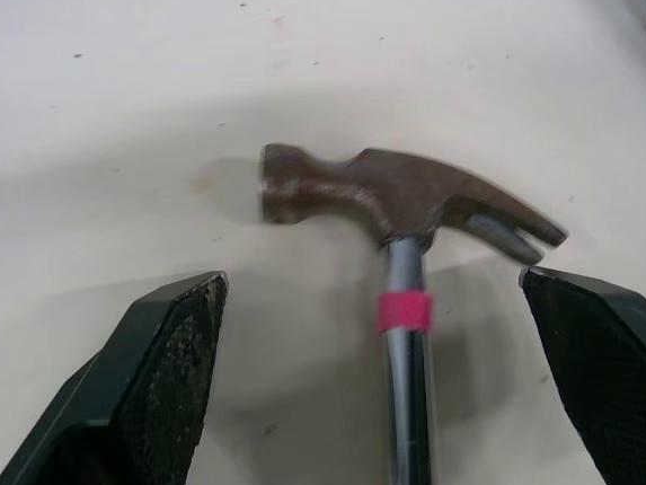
<question>So how far away from us is point (466,270) in this picture?</question>
<answer>About 0.118 m from the camera.</answer>
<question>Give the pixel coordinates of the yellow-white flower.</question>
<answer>There isn't a yellow-white flower in this view.</answer>
<question>Point (173,320) closer than 0.2 m to the lens?</question>
<answer>yes</answer>
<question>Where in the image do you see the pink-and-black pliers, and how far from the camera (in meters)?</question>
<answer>I don't see any pink-and-black pliers in this image.</answer>
